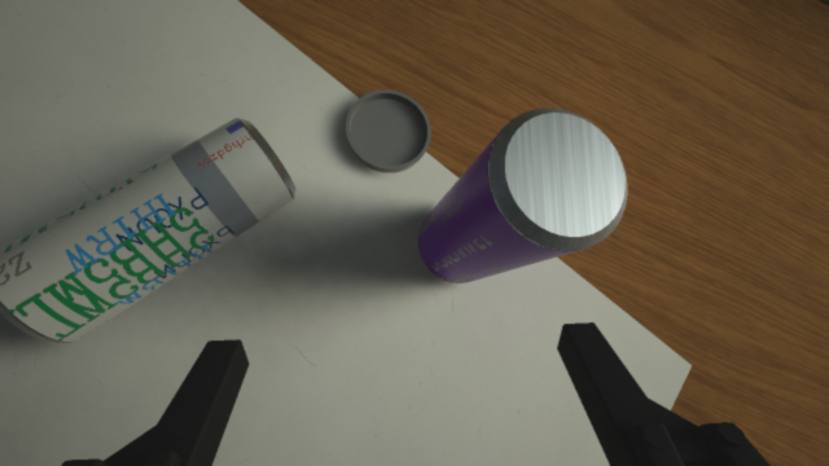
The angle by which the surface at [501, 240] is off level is 90°.
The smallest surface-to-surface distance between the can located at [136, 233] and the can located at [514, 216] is 8cm.
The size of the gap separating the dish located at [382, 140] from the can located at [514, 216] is 3cm.
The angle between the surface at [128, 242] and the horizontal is 22°.
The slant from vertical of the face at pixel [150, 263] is 38°.
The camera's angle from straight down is 16°.
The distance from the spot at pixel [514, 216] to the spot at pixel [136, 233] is 17cm.
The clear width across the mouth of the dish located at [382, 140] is 5cm.
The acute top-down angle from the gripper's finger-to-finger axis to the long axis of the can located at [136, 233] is 36°.
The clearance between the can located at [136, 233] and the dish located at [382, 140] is 5cm.
